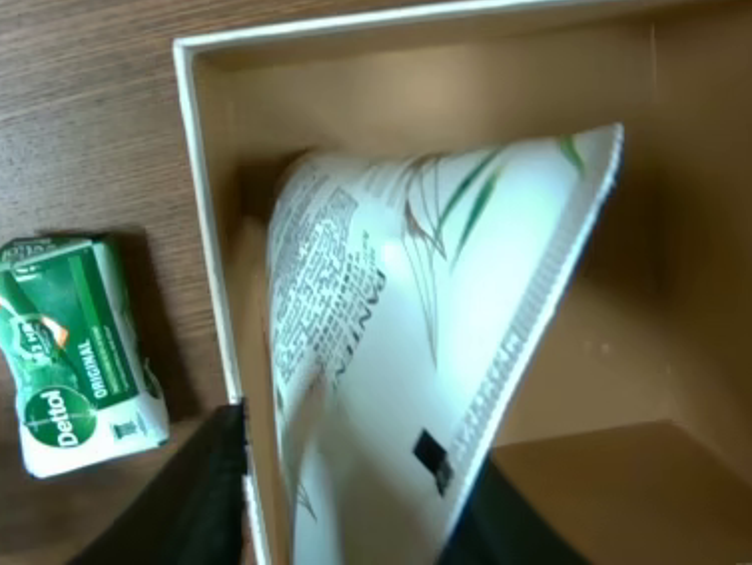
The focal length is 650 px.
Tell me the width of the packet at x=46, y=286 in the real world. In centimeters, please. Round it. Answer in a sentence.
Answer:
The real width of the packet at x=46, y=286 is roughly 5cm.
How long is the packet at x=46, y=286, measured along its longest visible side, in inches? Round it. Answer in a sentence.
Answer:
Based on the photo, the length of the packet at x=46, y=286 is estimated at 4in.
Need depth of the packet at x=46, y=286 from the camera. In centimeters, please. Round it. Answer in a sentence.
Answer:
The z-distance from the camera to the packet at x=46, y=286 is 24cm.
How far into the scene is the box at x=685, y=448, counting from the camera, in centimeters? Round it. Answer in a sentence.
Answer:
The estimated depth of the box at x=685, y=448 from the camera is 27cm.
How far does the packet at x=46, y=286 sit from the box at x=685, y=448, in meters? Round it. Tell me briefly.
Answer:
Straight-line distance, the box at x=685, y=448 to the packet at x=46, y=286: 0.27m.
